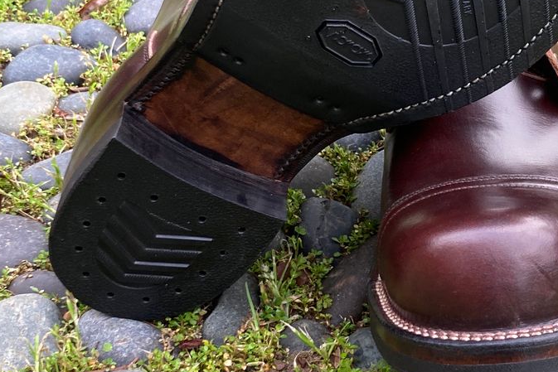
the glossy leather upper @ x=505, y=211 depth from viewpoint:
18.8 inches
the boot heel block @ x=162, y=223 depth from viewpoint:
20.1 inches
the surface at x=147, y=367 depth from viewpoint:
20.5 inches
